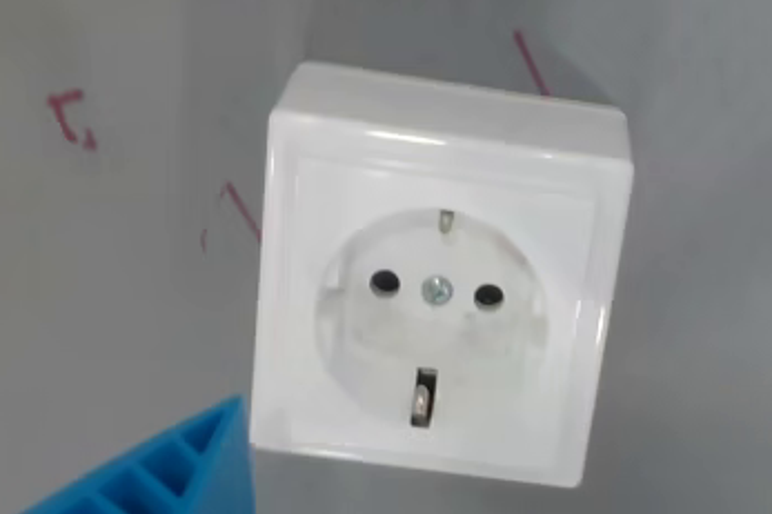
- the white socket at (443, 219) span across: 5.9 cm
